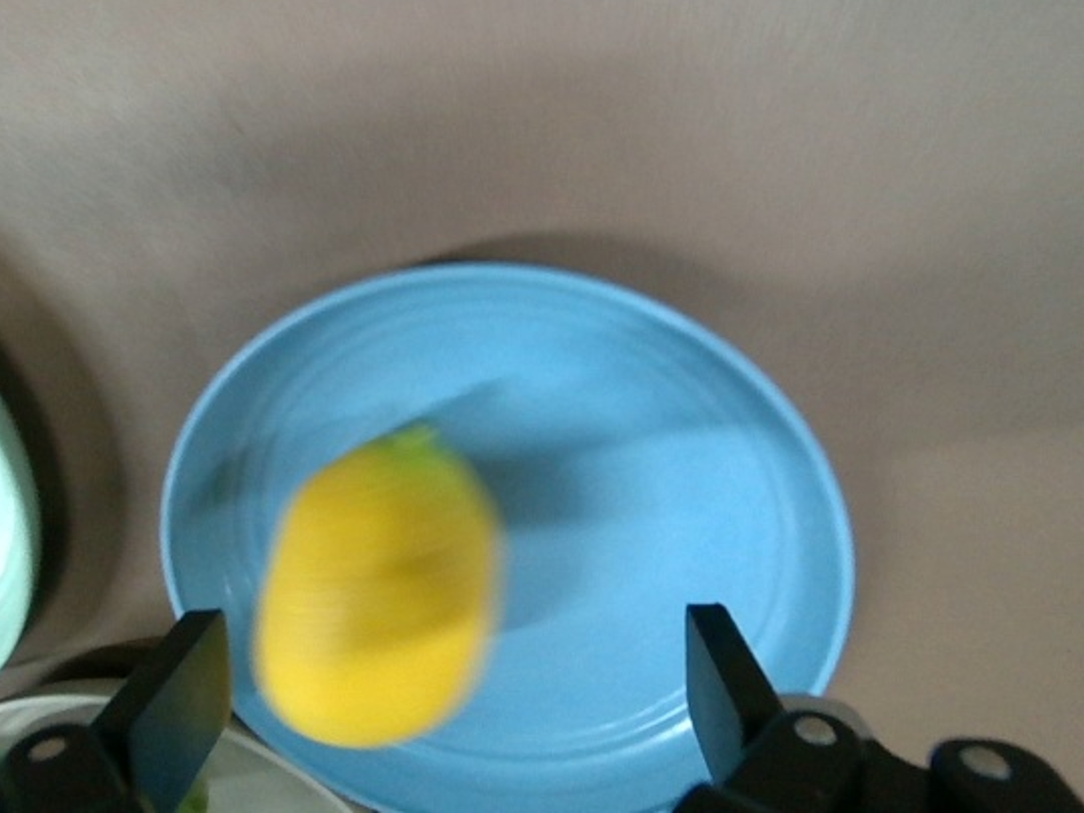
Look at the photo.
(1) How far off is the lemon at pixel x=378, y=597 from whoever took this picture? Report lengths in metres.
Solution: It's roughly 0.182 metres from the lens.
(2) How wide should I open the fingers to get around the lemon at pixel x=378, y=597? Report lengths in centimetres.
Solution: It measures about 6.0 centimetres.
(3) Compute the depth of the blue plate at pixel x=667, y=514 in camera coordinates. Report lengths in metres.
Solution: 0.223 metres from the camera.
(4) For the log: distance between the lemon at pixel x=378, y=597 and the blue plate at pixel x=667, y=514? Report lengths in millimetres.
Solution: That's roughly 87 millimetres.
